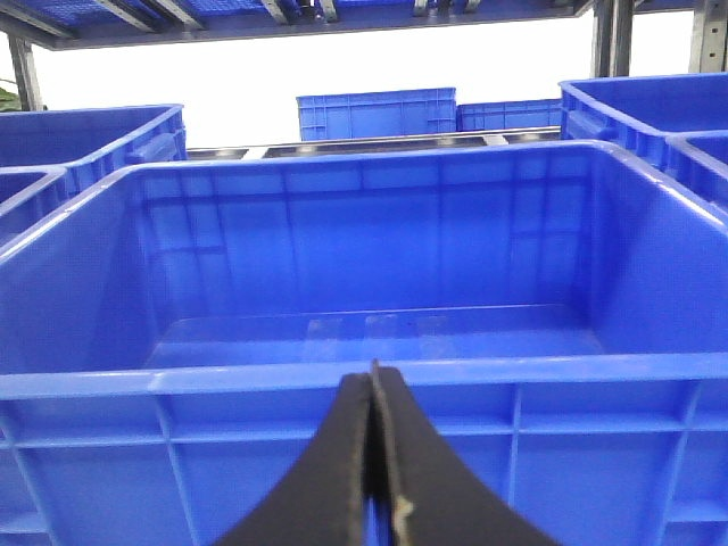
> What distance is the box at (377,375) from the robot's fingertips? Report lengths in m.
0.012 m.
